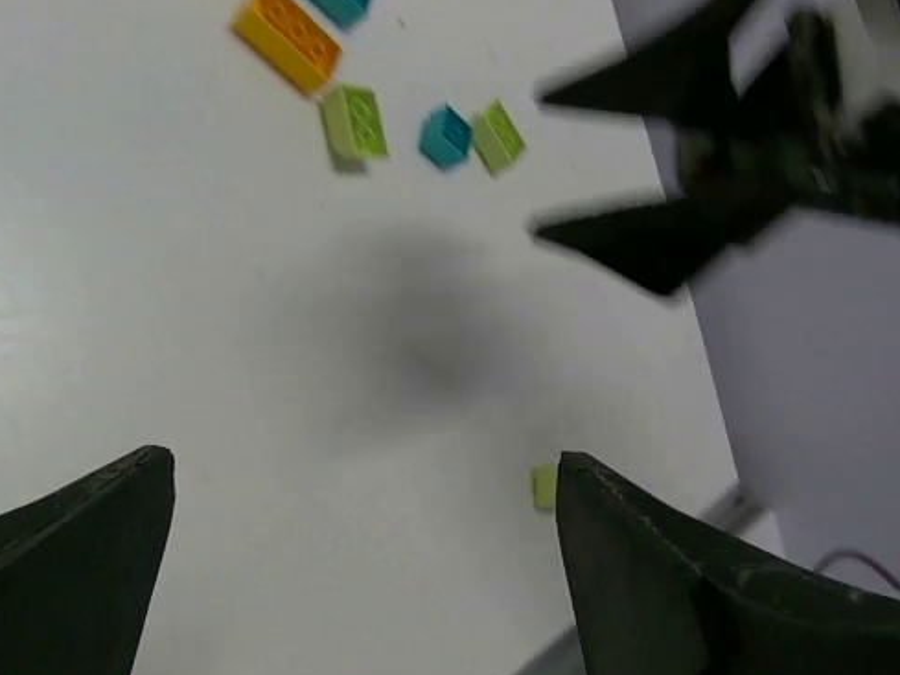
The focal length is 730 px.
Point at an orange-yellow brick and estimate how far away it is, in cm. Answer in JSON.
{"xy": [276, 26], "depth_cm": 42.8}
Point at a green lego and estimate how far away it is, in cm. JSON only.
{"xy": [501, 146], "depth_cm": 56.7}
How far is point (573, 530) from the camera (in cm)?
13.4
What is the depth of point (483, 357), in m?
0.54
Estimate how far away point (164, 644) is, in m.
0.34
